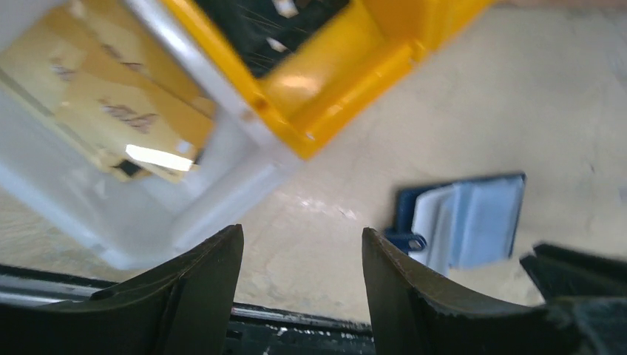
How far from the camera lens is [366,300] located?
0.344 meters

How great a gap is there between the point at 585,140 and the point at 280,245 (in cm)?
35.6

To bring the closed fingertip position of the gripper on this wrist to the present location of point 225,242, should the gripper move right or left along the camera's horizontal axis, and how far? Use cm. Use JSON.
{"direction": "left", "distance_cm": 2.6}

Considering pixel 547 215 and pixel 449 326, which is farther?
pixel 547 215

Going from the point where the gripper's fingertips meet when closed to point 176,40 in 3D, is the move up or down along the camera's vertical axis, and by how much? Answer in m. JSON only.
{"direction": "up", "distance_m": 0.091}

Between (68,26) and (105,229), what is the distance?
0.401ft

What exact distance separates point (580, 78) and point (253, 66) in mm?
334

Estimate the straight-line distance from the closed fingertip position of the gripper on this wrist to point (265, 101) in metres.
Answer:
0.071

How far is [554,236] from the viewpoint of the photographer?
39.0 centimetres

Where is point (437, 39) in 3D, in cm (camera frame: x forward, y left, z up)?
(21.0, -7.9, 9.4)

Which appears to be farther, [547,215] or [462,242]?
[547,215]

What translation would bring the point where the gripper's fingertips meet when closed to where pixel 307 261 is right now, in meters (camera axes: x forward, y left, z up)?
(0.160, 0.003, -0.054)

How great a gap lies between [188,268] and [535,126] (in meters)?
0.365

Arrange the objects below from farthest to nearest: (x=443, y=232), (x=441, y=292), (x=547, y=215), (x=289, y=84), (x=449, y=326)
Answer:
(x=547, y=215) → (x=443, y=232) → (x=289, y=84) → (x=441, y=292) → (x=449, y=326)

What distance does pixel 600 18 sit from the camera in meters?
0.306

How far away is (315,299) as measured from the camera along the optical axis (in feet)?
1.068

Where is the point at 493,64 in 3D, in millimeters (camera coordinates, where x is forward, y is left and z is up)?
(293, -163, 108)

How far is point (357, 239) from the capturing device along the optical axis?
31.5 centimetres

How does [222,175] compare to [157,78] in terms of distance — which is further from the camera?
[222,175]

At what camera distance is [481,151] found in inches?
12.61

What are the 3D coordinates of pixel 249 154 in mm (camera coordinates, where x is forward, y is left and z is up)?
(247, 54, 20)

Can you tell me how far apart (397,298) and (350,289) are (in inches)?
10.33

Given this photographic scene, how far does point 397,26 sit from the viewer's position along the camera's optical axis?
0.703ft

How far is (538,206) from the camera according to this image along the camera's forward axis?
36.7 centimetres

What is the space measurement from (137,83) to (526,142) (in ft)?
1.185

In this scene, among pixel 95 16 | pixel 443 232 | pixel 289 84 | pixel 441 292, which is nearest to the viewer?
pixel 441 292

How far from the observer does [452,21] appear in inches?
8.18
